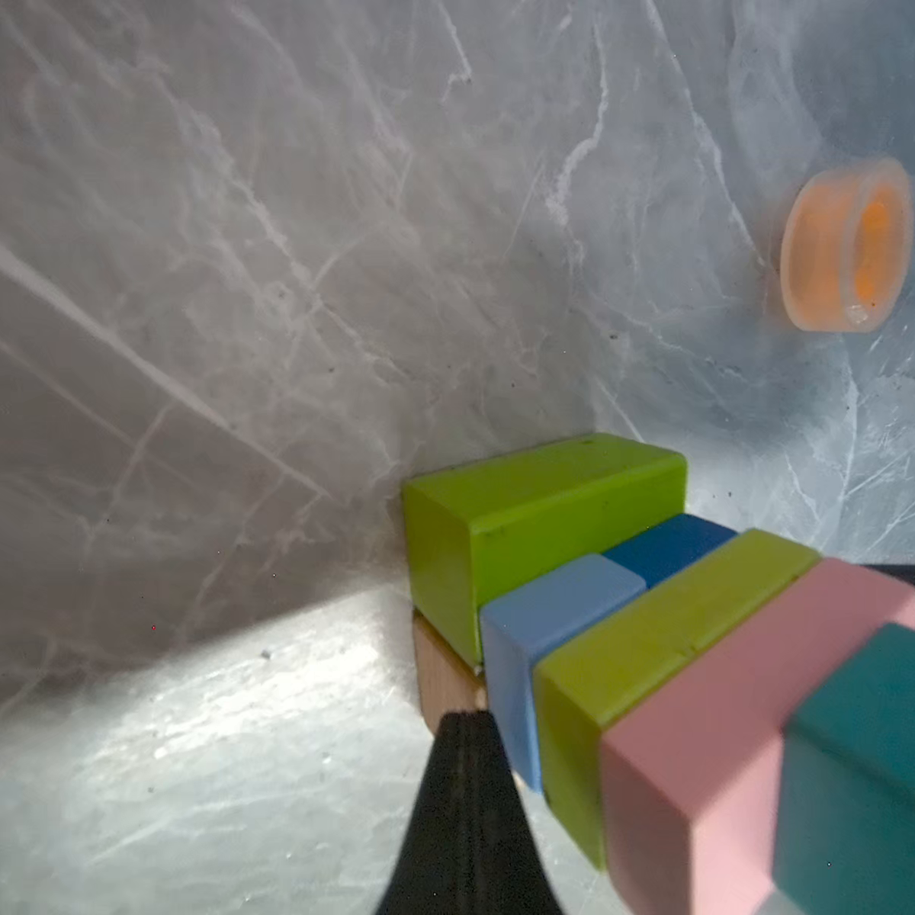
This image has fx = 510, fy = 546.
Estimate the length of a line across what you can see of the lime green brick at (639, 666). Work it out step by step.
True span: about 5.7 cm
Opposite edges: (546, 799), (726, 543)
Apparent span = sqrt((726 - 546)^2 + (799 - 543)^2) = 313 px
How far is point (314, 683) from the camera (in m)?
0.11
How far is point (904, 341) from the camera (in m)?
0.24
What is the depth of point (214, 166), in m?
0.09
